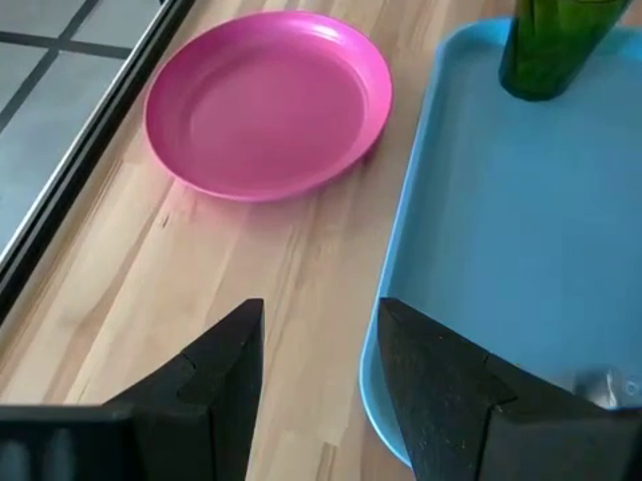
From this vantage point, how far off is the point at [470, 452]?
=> Somewhere near 67 millimeters.
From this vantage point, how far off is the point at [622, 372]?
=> Somewhere near 325 millimeters.
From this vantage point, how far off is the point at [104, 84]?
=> Somewhere near 1737 millimeters.
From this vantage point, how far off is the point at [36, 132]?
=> Somewhere near 1640 millimeters.
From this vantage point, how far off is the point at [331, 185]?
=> Somewhere near 418 millimeters.
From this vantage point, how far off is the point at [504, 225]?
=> Somewhere near 386 millimeters.
